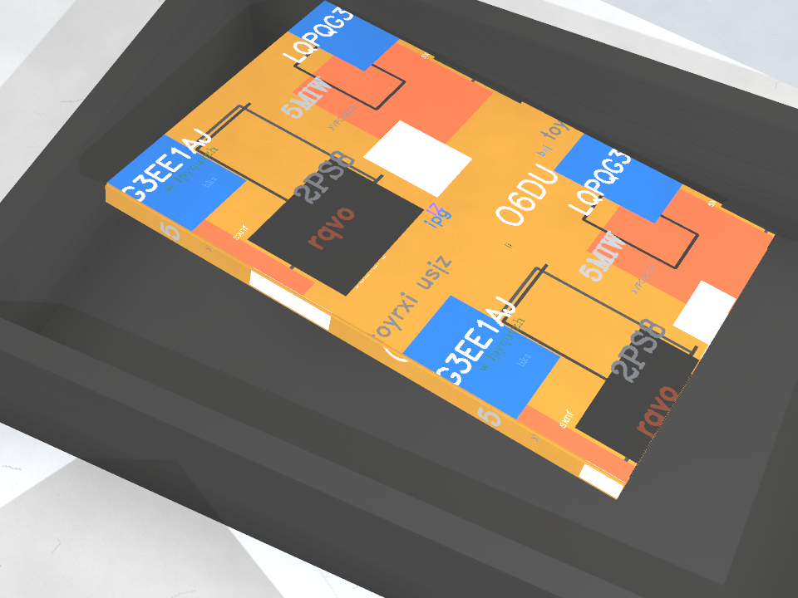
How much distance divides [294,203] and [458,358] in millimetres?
98

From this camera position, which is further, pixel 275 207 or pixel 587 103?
pixel 587 103

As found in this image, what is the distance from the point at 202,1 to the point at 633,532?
31.7cm

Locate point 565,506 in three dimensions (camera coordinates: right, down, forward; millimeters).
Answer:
(71, 88, 571)

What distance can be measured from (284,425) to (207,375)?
44 millimetres

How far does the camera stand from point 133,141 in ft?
2.069

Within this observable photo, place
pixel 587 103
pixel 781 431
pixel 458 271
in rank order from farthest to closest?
pixel 587 103
pixel 781 431
pixel 458 271

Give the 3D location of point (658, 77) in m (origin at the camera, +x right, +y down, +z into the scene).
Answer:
(0.118, -0.101, 0.612)

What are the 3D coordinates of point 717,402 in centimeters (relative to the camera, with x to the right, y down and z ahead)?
(14.2, 4.6, 60.0)

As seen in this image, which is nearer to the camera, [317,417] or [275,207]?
[275,207]

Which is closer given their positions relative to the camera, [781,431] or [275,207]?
[275,207]

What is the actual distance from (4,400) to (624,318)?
0.260m

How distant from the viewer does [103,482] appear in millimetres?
577

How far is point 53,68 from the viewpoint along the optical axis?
2.334 ft

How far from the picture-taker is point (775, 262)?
644 millimetres

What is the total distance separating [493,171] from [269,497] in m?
0.172

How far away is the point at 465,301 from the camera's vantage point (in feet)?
1.744

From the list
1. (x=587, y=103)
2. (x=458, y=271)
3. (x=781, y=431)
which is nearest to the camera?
(x=458, y=271)

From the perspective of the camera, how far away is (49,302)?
0.613 metres

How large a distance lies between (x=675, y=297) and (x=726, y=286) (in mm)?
25

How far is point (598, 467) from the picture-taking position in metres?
0.489

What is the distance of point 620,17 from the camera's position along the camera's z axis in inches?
29.11

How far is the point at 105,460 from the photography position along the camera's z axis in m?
0.570
